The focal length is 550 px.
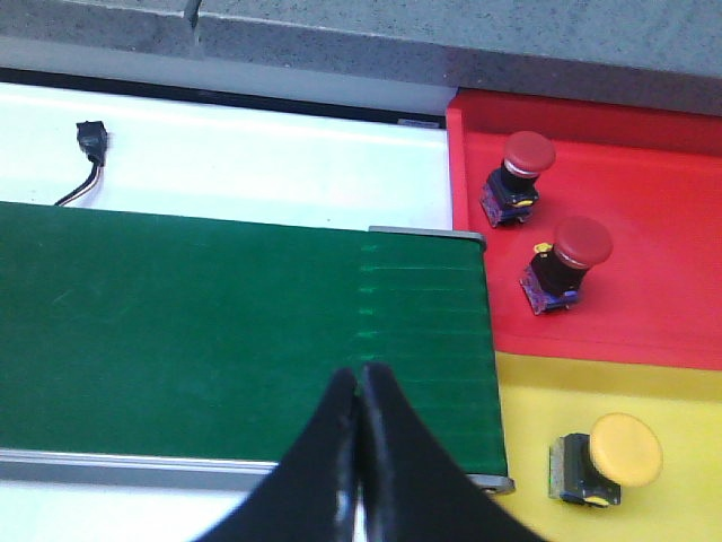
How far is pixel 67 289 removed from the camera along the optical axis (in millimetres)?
321

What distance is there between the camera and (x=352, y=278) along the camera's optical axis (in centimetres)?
34.3

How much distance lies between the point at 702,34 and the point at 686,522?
385mm

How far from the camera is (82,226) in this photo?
34.4 centimetres

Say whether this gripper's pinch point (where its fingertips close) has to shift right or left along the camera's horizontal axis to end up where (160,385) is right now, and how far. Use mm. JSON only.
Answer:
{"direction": "left", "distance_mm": 107}

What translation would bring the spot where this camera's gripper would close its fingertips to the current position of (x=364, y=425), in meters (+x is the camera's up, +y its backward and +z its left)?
(0.005, 0.028, 0.002)

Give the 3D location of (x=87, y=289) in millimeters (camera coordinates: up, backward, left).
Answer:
(-18, -322, 156)

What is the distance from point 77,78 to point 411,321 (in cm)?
38.8

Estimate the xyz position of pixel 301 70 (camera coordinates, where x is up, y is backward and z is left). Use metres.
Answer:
(0.162, -0.483, 0.048)

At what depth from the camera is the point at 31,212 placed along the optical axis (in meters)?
0.345

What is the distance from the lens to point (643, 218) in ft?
1.578

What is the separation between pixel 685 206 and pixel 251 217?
37.7cm

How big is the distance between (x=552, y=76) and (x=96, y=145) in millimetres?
375

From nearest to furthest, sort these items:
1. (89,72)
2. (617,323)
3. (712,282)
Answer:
(617,323) → (712,282) → (89,72)

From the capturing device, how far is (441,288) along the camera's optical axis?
345mm

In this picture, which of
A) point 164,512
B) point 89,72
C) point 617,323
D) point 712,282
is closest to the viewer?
point 164,512

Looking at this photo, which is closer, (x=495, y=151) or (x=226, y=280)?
(x=226, y=280)

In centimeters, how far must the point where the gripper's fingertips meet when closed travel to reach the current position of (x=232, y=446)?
19.0

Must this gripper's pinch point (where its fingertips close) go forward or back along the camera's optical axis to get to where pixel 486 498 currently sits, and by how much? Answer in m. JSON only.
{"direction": "back", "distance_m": 0.048}

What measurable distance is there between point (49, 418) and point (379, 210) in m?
0.277

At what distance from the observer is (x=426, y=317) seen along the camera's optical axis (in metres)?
0.333

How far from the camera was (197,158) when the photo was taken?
1.553ft

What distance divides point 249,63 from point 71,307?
26.1 centimetres

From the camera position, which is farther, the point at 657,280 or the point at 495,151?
the point at 495,151

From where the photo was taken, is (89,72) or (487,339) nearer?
(487,339)

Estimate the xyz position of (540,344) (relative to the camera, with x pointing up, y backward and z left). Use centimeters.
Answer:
(-5.8, -37.1, -12.2)

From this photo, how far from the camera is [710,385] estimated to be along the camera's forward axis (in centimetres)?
38.4
